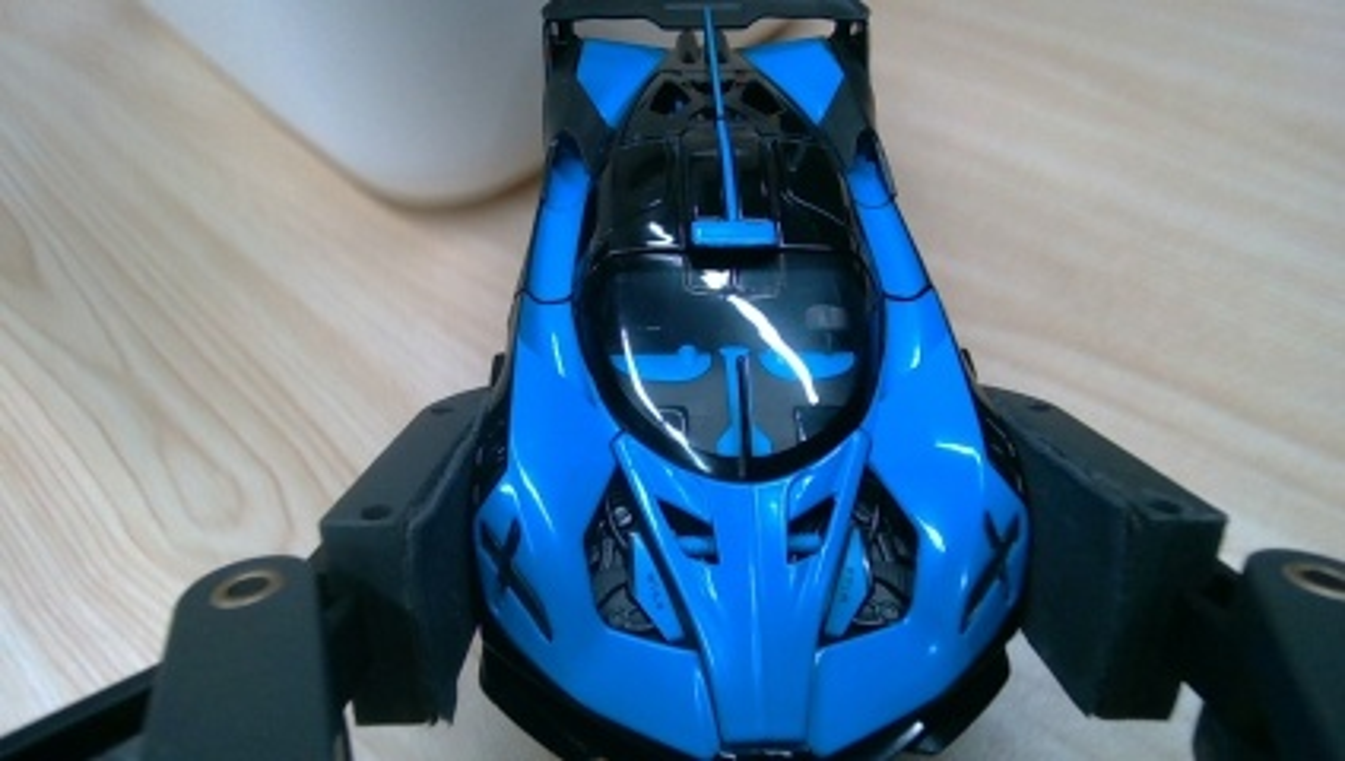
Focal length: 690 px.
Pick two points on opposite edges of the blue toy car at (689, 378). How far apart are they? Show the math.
Real size ≈ 5.5 cm
Edges: (496, 378), (972, 378)
Size in the image = 972 - 496 = 476 px
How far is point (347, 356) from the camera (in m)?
0.158
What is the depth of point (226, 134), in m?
0.216
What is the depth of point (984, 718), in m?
0.108
